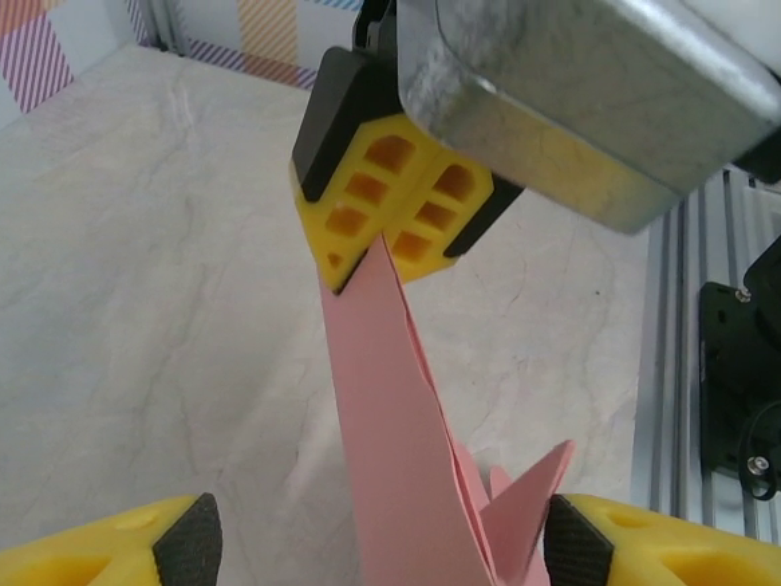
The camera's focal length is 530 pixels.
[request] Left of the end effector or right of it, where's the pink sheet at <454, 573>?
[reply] Right.
